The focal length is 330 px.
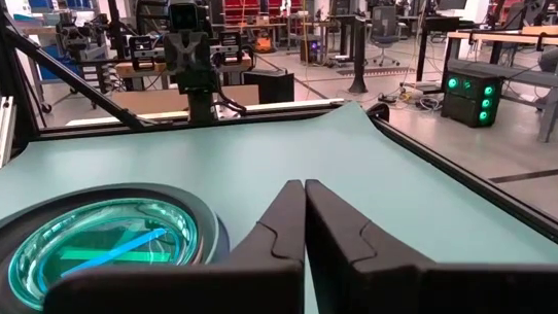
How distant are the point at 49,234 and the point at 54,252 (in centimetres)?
2.0

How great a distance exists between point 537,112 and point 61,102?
16.707 feet

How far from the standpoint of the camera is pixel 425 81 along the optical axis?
13.156 feet

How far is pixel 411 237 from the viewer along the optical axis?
1.239 feet

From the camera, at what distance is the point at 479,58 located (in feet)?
12.63

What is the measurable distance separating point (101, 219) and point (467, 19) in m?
4.21

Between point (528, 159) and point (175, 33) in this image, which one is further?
point (528, 159)

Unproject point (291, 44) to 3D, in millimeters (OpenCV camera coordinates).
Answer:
(182, -1615, 4772)

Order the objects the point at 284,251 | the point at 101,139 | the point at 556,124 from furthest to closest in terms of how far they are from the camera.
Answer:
the point at 556,124, the point at 101,139, the point at 284,251

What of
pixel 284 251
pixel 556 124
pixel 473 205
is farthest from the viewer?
pixel 556 124

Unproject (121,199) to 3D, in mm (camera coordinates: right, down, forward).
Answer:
(-178, 48, 375)

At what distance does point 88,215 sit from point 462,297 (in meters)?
0.39

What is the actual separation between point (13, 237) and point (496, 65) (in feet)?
13.73

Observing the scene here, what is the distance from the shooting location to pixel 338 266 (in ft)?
0.23

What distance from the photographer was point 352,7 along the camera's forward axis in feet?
14.57

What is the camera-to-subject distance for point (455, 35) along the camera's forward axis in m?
3.62

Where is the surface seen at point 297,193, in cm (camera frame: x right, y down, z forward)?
(0.5, 1.0, 9.5)

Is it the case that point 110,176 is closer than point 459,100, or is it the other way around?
point 110,176

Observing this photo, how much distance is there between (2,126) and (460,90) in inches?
147.32

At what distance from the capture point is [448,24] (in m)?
3.68

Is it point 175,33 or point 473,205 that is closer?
point 473,205

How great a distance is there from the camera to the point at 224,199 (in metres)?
0.46

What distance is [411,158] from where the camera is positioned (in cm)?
56.4
